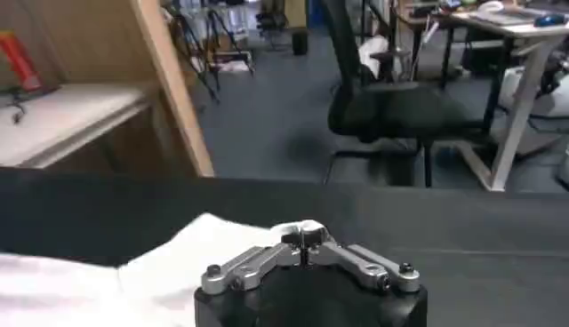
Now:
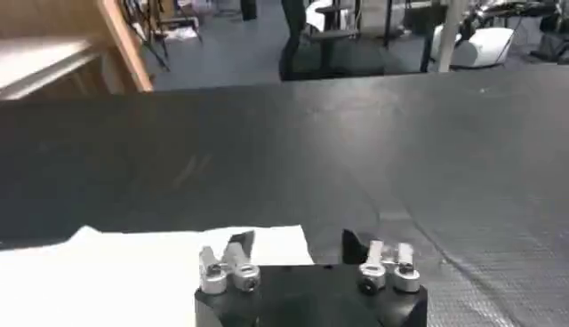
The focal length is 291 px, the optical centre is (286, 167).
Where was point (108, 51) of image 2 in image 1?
[160, 101]
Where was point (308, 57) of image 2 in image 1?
[361, 104]
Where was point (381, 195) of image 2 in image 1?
out of view
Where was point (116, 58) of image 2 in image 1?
[167, 106]
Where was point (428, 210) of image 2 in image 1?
out of view
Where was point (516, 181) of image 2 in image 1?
out of view
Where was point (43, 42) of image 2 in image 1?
[103, 89]
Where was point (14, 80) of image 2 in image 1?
[65, 138]
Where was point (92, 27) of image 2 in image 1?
[148, 75]
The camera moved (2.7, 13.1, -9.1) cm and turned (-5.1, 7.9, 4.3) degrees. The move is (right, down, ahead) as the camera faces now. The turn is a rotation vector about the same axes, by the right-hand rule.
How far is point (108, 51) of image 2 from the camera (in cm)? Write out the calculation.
Same point in image 1: (160, 101)
Lens distortion: small
Corrected for the turn = (160, 101) rotated by (5.1, -7.9, -4.3) degrees = (99, 79)
Shift in y = 79 - 51 = 28 px
Pixels from centre = 79 - 167 = -88 px
Depth = (focal length * move down - pixels from centre * move ahead) / shift = (291 * 13.1 - (-88) * (-9.1)) / 28 = (3812.1 - 800.8) / 28 = 3011.3 / 28 = 107.5 cm
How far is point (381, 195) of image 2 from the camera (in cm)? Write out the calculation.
Same point in image 1: out of view, so can't triangulate
Depth ~ 26.1 cm
